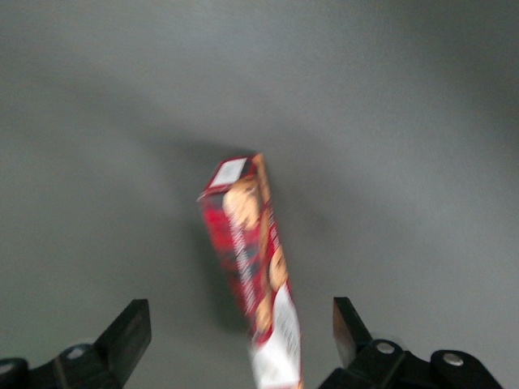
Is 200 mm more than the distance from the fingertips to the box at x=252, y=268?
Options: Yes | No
Yes
